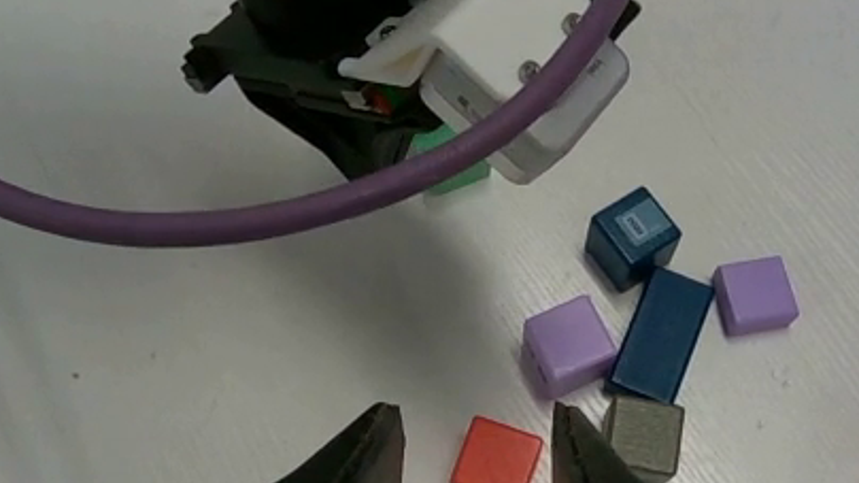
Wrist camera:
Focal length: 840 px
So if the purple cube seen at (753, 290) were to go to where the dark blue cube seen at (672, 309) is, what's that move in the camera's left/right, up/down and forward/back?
3.7 centimetres to the left, 0.9 centimetres down, 0.4 centimetres back
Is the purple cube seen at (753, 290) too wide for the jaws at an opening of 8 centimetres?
nope
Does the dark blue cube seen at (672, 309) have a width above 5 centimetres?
nope
